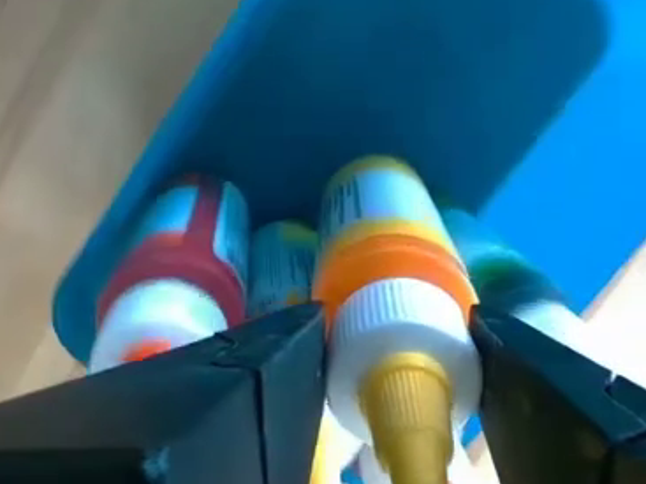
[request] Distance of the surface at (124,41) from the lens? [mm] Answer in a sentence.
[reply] I'd estimate 180 millimetres.
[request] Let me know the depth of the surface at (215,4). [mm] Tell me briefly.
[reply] Somewhere near 179 millimetres.
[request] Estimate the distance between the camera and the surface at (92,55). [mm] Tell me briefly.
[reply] 180 millimetres, roughly.
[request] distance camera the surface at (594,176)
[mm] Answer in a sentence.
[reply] It's 217 millimetres away.
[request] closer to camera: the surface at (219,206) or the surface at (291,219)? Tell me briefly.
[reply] Looks like the surface at (219,206).
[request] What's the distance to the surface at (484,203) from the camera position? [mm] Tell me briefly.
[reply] Approximately 216 millimetres.
